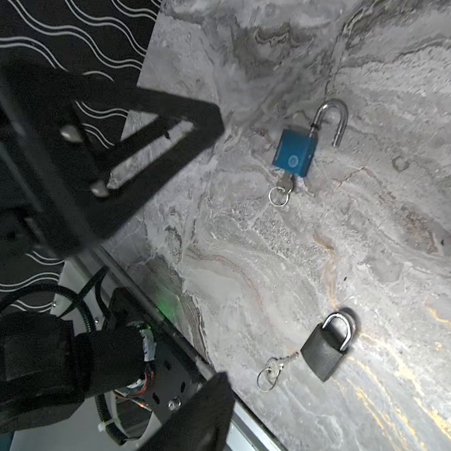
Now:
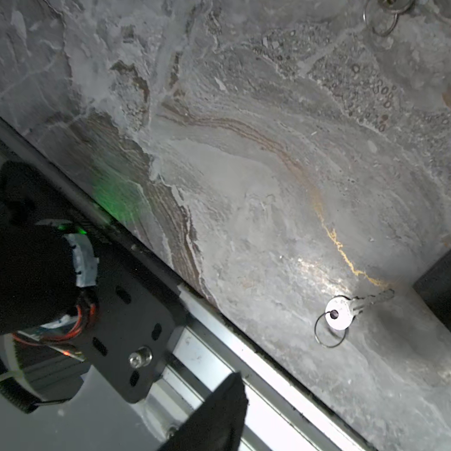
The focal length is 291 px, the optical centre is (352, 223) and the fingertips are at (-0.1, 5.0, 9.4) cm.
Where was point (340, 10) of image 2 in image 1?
[265, 192]
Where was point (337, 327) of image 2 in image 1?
[271, 377]
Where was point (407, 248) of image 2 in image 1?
[302, 326]
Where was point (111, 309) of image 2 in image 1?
[161, 374]
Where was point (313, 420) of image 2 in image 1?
[262, 440]
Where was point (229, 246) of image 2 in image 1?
[219, 330]
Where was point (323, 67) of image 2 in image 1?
[258, 223]
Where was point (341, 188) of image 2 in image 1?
[270, 291]
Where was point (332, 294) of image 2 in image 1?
[269, 357]
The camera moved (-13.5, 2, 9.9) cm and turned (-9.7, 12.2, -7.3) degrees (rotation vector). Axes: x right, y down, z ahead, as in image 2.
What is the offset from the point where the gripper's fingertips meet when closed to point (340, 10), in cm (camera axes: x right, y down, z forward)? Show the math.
Same point in image 1: (265, 192)
Lens distortion: small
With the camera's turn undone = (265, 192) rotated by (9.7, -12.2, 7.3) degrees = (196, 118)
Parallax in x = 196 − 340 = -144 px
Pixels from centre = 196 − 352 = -156 px
Depth = (focal length × move right − pixels from centre × move ahead) ÷ parallax = (291 × (-13.5) − (-156) × 9.9) ÷ (-144) = (-3928.5 − (-1544.4)) ÷ (-144) = -2384.1 ÷ (-144) = 16.6 cm
Right of the camera ≈ -0.6 cm
Down from the camera ≈ -11.4 cm
Offset = (right, down, depth) − fingertips = (-0.6, -11.4, 16.6) − (-0.1, 5.0, 9.4) = (-0.5, -16.4, 7.2) cm
If I closed now, would that point be between the fingertips? no
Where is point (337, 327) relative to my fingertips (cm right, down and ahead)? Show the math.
Same point in image 1: (271, 377)
Lens distortion: small
With the camera's turn undone = (271, 377) rotated by (9.7, -12.2, 7.3) degrees = (191, 314)
Parallax in x = 191 − 337 = -146 px
Pixels from centre = 191 − 352 = -161 px
Depth = (focal length × move right − pixels from centre × move ahead) ÷ parallax = (291 × (-13.5) − (-161) × 9.9) ÷ (-146) = (-3928.5 − (-1593.9)) ÷ (-146) = -2334.6 ÷ (-146) = 16.0 cm
Right of the camera ≈ -0.8 cm
Down from the camera ≈ 5.4 cm
Offset = (right, down, depth) − fingertips = (-0.8, 5.4, 16.0) − (-0.1, 5.0, 9.4) = (-0.7, 0.4, 6.6) cm
If I closed now, would that point be between the fingertips? no
